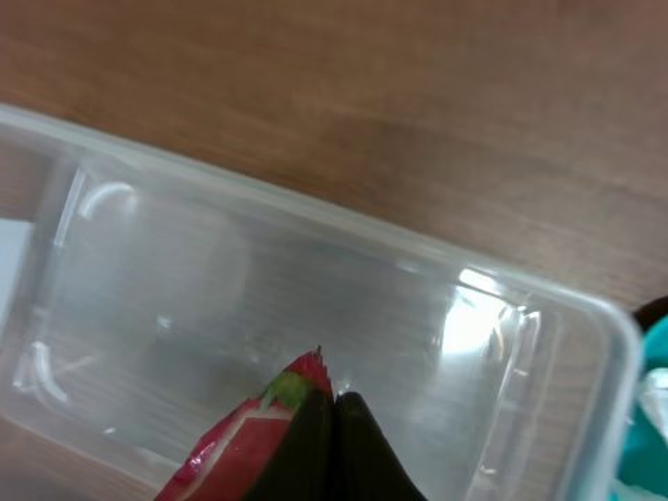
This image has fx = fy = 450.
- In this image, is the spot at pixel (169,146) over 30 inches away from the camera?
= Nope.
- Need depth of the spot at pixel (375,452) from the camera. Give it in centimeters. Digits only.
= 6.6
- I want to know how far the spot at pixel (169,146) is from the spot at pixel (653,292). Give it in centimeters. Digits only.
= 30.0
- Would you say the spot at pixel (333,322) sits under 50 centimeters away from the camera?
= Yep.
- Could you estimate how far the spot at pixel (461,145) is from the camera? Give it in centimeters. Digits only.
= 26.4
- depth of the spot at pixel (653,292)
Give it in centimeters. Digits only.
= 24.6
